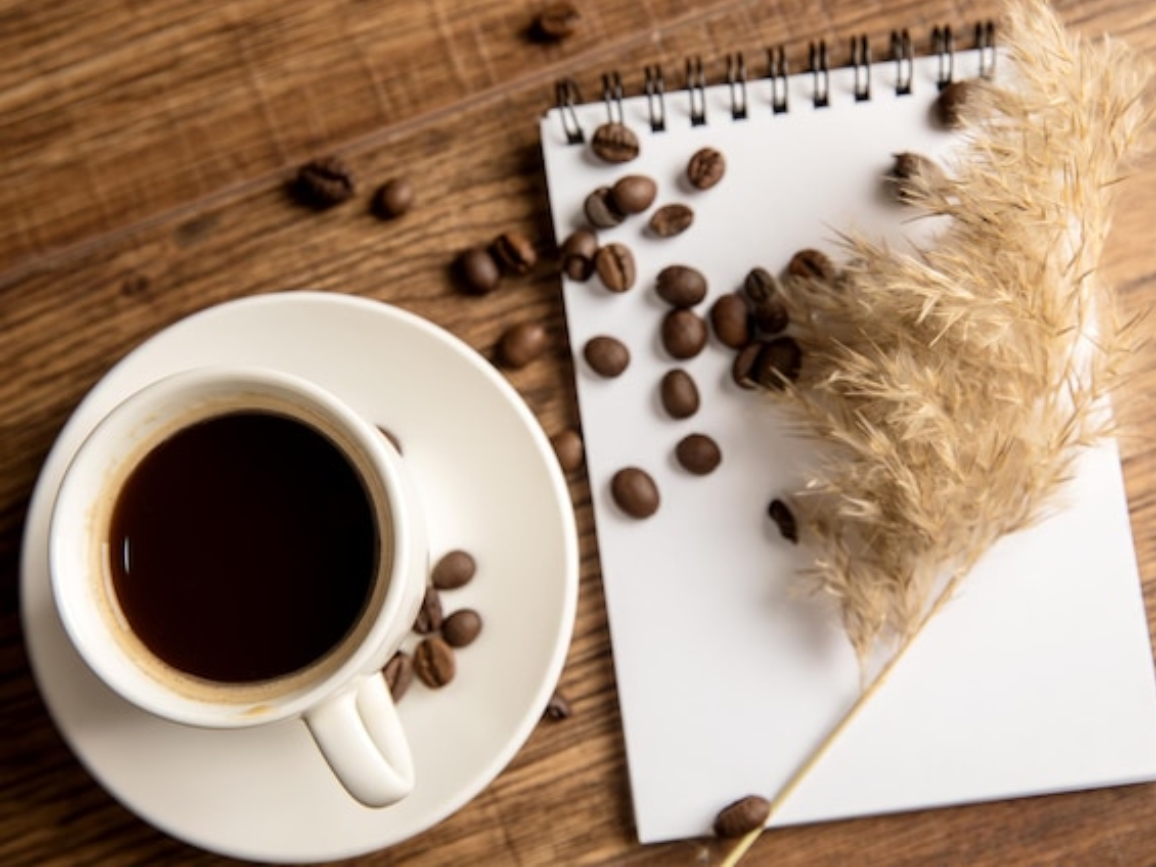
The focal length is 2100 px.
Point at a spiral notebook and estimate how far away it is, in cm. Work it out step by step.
Location: (719, 542)
Edges: (651, 70), (934, 806)
Span in the image = sqrt((934 - 651)^2 + (806 - 70)^2) = 789 px
True span: about 16.9 cm
Depth = focal length * true span / span in the image = 2100 * 16.9 / 789 = 45.0 cm
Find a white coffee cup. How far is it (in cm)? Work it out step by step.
Location: (295, 692)
Edges: (111, 414), (410, 790)
Span in the image = sqrt((410 - 111)^2 + (790 - 414)^2) = 480 px
True span: about 8.9 cm
Depth = focal length * true span / span in the image = 2100 * 8.9 / 480 = 38.9 cm
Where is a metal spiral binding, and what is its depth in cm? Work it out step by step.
Location: (782, 78)
Edges: (557, 107), (995, 46)
Span in the image = sqrt((995 - 557)^2 + (107 - 46)^2) = 442 px
True span: about 9.6 cm
Depth = focal length * true span / span in the image = 2100 * 9.6 / 442 = 45.6 cm
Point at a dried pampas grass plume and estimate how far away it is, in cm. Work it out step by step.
Location: (966, 332)
Edges: (856, 645), (1089, 43)
Span in the image = sqrt((1089 - 856)^2 + (645 - 43)^2) = 646 px
True span: about 13.1 cm
Depth = focal length * true span / span in the image = 2100 * 13.1 / 646 = 42.6 cm
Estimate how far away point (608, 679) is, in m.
0.450
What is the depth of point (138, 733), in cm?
41.4
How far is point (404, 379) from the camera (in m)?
0.419
